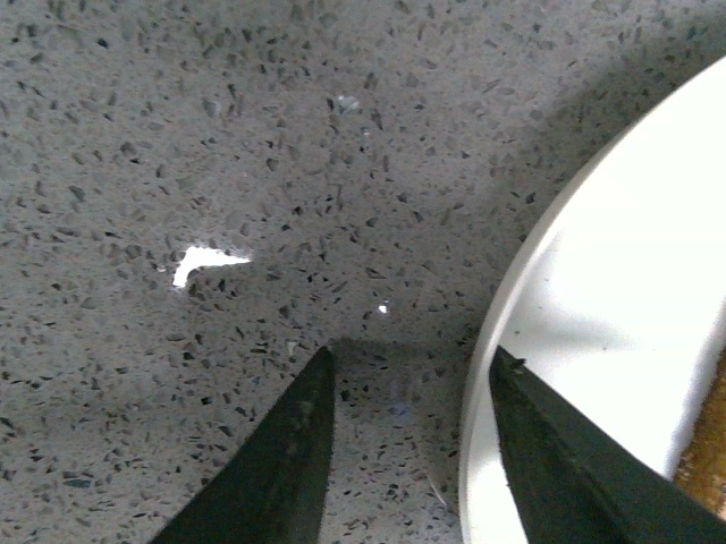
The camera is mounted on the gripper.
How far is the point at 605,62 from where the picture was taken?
0.095 meters or so.
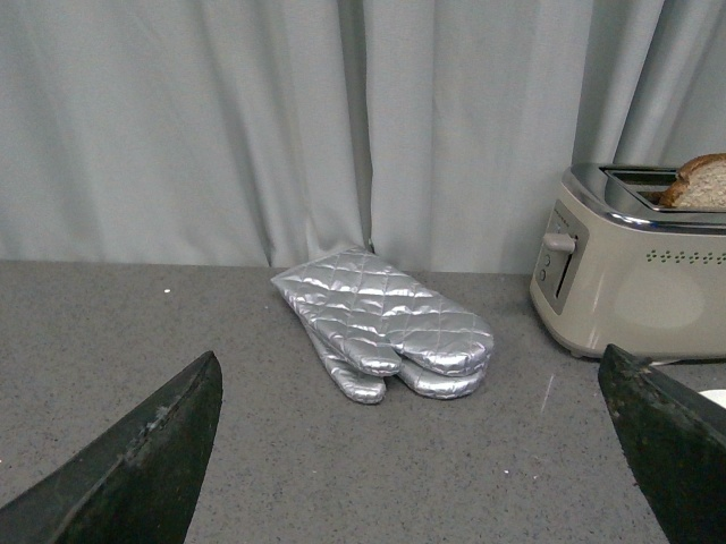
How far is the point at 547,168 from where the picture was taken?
0.580 meters or so.
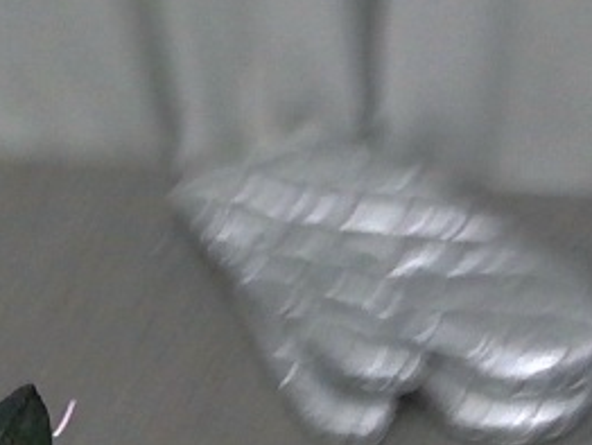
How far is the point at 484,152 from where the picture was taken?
0.640 meters or so.
